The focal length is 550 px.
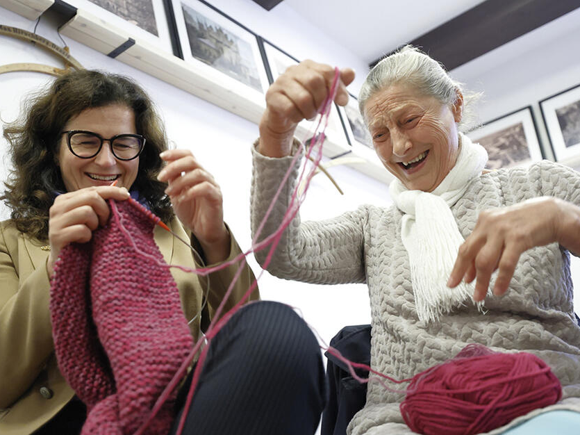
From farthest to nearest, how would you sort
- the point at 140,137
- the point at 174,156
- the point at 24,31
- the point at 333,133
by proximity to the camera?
the point at 333,133
the point at 24,31
the point at 140,137
the point at 174,156

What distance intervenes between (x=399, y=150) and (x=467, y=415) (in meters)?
0.48

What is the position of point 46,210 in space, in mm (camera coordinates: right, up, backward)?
(-422, 11, -952)

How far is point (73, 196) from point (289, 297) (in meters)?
1.22

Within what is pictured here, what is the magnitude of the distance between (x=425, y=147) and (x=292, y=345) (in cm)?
57

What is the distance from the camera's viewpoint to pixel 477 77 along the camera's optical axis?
10.3ft

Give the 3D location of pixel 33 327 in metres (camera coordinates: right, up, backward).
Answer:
(-0.33, -0.14, -0.71)

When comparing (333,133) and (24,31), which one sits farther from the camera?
(333,133)

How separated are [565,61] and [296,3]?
142 centimetres

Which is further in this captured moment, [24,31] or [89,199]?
[24,31]

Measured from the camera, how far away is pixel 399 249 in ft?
3.12

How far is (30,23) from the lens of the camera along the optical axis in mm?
1391

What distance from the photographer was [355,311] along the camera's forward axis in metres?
2.16

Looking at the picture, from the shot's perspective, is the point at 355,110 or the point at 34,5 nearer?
the point at 34,5

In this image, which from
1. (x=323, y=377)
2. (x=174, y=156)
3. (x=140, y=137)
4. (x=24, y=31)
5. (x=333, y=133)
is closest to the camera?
(x=323, y=377)

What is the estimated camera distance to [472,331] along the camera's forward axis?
82 cm

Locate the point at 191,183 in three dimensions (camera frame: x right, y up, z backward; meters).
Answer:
(-0.14, 0.05, -0.76)

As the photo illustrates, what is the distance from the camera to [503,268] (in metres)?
0.66

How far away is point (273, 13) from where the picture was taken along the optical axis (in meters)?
2.39

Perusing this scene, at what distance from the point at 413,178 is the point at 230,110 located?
3.40ft

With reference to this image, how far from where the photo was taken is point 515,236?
0.67 metres

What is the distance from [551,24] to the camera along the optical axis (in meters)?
2.77

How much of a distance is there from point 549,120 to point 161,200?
241cm
